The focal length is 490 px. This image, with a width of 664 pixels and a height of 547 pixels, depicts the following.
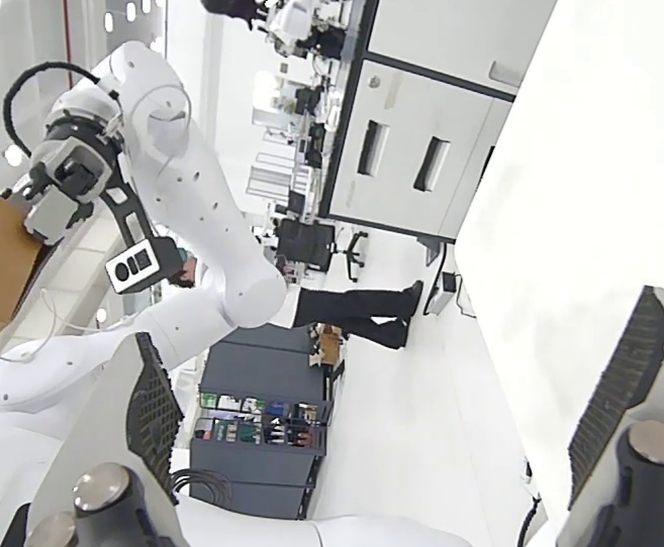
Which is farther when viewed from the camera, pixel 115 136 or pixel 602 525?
pixel 115 136

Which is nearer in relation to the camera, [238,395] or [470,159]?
[470,159]

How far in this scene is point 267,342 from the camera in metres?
5.533

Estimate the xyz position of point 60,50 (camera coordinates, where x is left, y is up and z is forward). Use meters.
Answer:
(3.164, 2.554, 6.136)

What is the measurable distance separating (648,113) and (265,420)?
5.756m

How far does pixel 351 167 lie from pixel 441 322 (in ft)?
6.611

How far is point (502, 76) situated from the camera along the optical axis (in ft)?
3.094

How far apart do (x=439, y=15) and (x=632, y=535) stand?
3.209 feet

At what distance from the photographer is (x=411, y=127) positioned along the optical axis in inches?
39.79

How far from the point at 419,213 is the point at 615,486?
110.7 cm

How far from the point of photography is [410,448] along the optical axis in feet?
9.882

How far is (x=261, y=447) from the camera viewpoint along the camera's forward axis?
577.3 centimetres

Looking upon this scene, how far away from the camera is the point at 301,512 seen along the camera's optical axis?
597.9 centimetres

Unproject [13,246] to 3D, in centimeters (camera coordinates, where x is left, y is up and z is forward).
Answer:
(20.2, 1.5, 33.3)

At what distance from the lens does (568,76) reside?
558 mm

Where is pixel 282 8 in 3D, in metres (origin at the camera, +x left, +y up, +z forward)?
(0.223, 1.092, 2.117)

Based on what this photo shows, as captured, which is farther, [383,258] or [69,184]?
[383,258]

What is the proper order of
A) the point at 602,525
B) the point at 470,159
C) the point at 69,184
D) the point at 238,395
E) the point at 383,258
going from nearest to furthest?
the point at 602,525 < the point at 69,184 < the point at 470,159 < the point at 383,258 < the point at 238,395

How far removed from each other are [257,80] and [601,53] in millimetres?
6416

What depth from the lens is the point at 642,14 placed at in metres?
0.445

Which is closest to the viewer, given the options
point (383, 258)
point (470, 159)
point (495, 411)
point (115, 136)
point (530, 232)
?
point (115, 136)

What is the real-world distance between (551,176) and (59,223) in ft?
1.622

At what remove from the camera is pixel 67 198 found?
0.376 m
